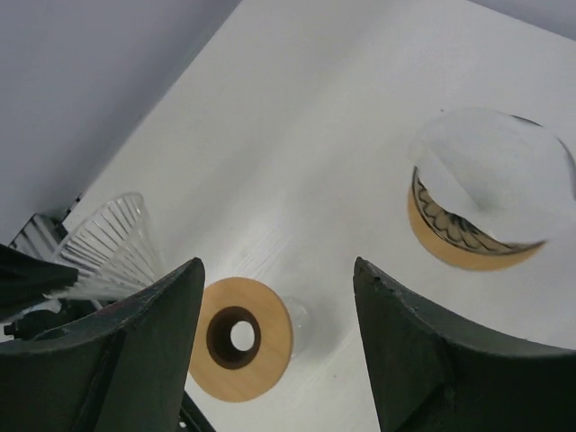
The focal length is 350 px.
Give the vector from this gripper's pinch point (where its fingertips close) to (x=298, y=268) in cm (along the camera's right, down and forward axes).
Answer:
(1.8, 4.9, 34.7)

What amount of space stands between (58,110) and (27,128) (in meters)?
0.057

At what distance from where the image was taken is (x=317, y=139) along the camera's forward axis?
20.98 inches

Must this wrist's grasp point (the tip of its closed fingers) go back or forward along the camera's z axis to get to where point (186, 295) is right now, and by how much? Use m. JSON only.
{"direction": "back", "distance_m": 0.030}

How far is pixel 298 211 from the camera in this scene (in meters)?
0.516

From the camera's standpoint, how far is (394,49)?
527 mm

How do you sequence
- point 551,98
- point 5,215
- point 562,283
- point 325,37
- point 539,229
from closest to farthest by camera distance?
1. point 539,229
2. point 562,283
3. point 551,98
4. point 325,37
5. point 5,215

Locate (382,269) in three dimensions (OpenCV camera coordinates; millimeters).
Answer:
(124, 66, 459)

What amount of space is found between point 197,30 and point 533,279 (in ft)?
2.348

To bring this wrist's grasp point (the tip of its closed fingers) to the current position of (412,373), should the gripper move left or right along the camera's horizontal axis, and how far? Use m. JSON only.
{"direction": "right", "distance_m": 0.033}

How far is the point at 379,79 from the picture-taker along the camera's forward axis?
52.4 centimetres

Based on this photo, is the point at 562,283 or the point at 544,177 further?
the point at 562,283

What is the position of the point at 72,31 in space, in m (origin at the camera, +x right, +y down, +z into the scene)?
(-0.343, -0.299, 0.555)

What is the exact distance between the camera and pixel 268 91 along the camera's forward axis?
0.583 metres

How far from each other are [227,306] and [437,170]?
0.237m

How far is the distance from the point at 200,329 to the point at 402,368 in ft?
1.016

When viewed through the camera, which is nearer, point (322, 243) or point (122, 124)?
point (322, 243)

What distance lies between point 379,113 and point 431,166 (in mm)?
286

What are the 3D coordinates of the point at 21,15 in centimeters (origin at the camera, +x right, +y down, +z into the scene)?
(-38.1, -29.0, 49.9)

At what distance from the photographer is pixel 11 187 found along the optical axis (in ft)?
2.080

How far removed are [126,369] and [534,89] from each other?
0.552 metres

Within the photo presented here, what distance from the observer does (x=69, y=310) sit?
583 mm

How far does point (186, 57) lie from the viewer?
0.695 m

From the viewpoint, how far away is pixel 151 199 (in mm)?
610

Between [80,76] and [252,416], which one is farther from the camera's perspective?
[80,76]

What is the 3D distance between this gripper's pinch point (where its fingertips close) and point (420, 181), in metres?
0.152

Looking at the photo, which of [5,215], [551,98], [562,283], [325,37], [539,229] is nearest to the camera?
[539,229]
